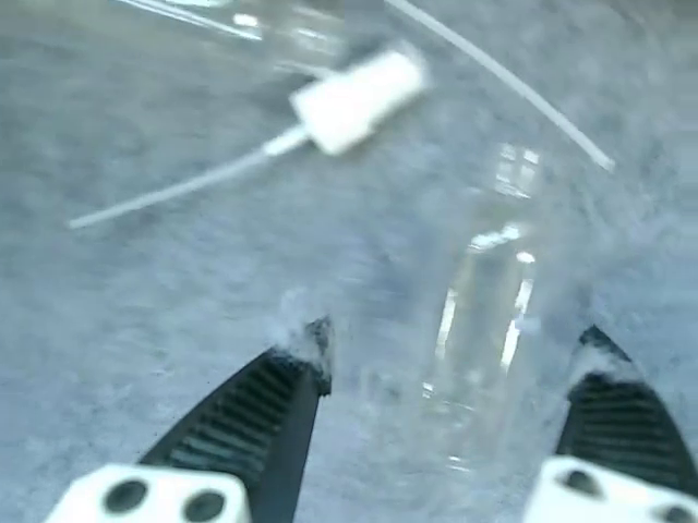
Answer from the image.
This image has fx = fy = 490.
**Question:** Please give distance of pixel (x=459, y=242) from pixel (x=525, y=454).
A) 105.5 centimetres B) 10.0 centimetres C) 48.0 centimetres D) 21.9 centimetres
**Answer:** B) 10.0 centimetres

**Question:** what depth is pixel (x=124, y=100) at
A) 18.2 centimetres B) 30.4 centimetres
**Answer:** A) 18.2 centimetres

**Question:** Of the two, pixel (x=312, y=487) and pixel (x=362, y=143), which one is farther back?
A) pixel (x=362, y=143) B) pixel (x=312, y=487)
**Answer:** B) pixel (x=312, y=487)

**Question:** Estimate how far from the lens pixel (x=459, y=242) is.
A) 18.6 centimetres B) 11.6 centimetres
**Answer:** A) 18.6 centimetres

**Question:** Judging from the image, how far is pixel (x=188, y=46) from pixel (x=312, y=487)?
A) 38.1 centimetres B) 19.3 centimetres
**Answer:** B) 19.3 centimetres

